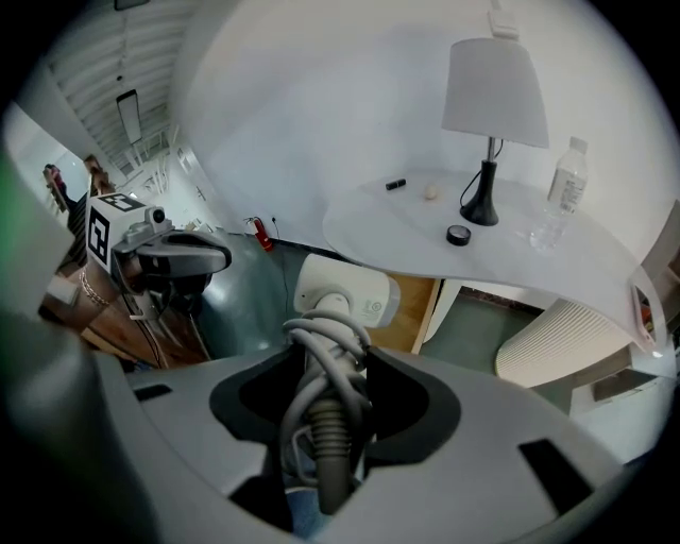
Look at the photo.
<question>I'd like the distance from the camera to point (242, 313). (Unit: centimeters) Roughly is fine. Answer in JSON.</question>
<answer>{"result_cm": 137}</answer>
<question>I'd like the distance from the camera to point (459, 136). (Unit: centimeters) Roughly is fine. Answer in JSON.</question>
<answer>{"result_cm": 42}</answer>
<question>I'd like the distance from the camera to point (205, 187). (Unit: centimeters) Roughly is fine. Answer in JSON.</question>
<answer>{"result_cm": 208}</answer>
